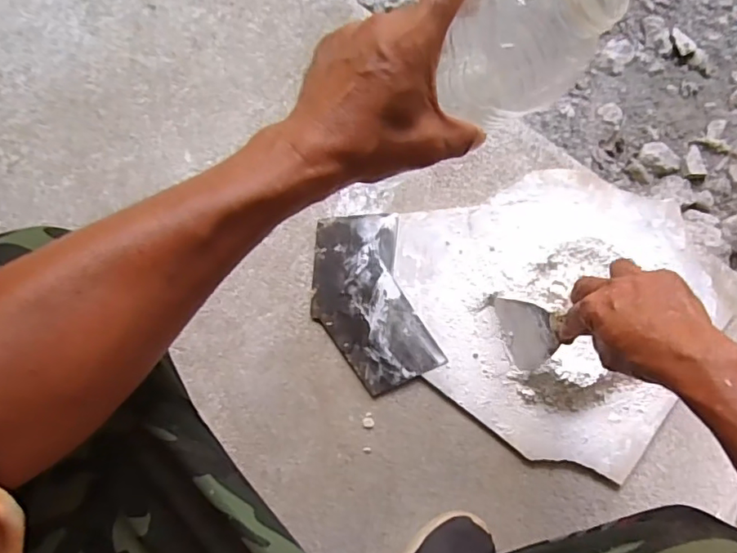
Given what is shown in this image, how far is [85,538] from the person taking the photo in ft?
1.016

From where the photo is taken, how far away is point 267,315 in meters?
0.628

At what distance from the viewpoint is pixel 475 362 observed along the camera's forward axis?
0.644 meters

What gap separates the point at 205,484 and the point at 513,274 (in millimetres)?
442

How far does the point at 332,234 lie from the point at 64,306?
1.348 ft

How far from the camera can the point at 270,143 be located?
11.85 inches

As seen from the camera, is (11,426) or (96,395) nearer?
(11,426)

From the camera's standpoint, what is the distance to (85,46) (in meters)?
0.632

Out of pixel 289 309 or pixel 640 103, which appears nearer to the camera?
pixel 289 309

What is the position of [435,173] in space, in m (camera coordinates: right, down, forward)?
(0.082, -0.126, 0.667)

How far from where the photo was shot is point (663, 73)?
3.237 feet

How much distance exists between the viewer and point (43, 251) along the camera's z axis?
0.857 ft

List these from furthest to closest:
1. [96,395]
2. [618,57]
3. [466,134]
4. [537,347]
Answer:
1. [618,57]
2. [537,347]
3. [466,134]
4. [96,395]

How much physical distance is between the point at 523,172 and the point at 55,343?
57.8 centimetres

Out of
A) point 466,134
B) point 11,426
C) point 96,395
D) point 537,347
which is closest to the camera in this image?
point 11,426

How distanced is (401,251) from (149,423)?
389 mm

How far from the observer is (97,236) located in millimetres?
269

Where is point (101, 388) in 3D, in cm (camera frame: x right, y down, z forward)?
(-13.5, 5.7, 26.8)

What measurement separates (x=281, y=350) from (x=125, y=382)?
350 mm

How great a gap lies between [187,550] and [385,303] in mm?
361

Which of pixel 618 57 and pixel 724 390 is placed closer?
pixel 724 390

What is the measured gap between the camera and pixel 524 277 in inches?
24.99

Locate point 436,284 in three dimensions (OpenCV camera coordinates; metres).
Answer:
(0.083, 0.011, 0.652)
